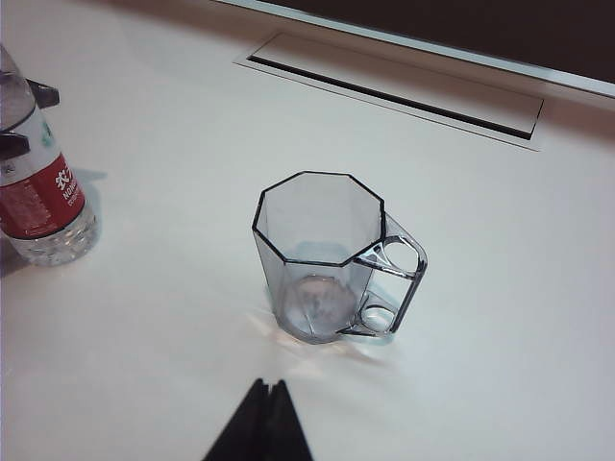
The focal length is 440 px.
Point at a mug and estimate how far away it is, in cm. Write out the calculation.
Location: (317, 249)
Endpoints: (321, 172), (362, 335)
Apparent size = √((362 - 321)² + (335 - 172)²) = 168 px
True size ≈ 12.0 cm
Distance = focal length · true size / apparent size = 440 · 12.0 / 168 = 31.4 cm
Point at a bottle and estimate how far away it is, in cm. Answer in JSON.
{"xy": [38, 192], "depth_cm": 30.4}
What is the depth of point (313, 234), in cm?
31.4
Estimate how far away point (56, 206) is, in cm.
31.9
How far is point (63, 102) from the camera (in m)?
0.519
